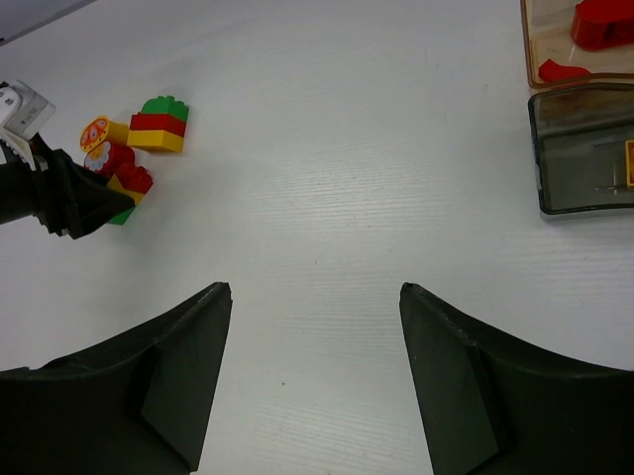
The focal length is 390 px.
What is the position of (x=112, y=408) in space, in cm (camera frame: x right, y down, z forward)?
(-3.5, 3.0, 6.7)

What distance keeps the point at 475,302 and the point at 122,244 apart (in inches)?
17.13

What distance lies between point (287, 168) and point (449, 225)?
0.566 feet

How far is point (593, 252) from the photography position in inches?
10.98

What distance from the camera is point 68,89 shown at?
2.007 ft

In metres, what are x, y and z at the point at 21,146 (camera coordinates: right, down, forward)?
(-0.275, -0.084, 0.363)

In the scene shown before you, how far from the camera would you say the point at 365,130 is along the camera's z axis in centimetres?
37.1

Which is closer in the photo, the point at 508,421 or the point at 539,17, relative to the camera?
the point at 508,421

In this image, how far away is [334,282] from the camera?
1.210ft

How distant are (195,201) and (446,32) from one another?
31.6 cm

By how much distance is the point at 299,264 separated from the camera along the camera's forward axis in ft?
1.27

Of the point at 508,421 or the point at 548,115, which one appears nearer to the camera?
the point at 508,421

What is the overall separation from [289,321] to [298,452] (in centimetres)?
12.4

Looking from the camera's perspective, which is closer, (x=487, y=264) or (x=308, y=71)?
(x=487, y=264)

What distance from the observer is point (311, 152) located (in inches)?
15.55

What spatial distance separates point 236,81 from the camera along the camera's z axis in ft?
1.48

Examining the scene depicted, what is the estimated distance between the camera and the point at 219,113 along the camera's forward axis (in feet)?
1.50
